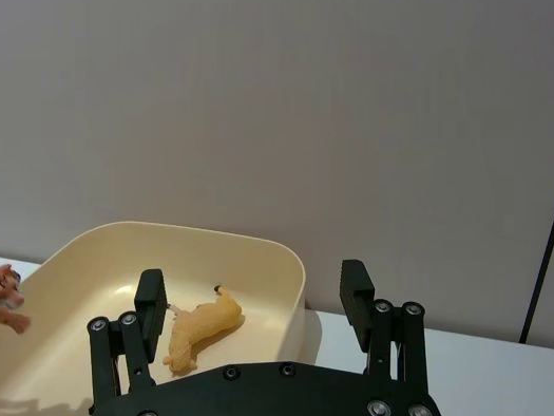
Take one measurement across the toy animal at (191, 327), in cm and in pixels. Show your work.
True span ≈ 8.1 cm
Endpoints: (169, 351), (227, 291)
Span in pixels = √((227 − 169)² + (351 − 291)²) = 83 px
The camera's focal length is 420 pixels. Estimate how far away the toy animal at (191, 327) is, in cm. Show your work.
Depth = focal length × true span ÷ span in pixels = 420 × 8.1 ÷ 83 = 41.0 cm
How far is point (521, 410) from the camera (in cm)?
29.9
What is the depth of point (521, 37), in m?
0.245
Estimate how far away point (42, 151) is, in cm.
42.7
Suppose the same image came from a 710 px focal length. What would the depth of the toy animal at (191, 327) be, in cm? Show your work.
Depth = focal length × true span ÷ span in pixels = 710 × 8.1 ÷ 83 = 69.3 cm
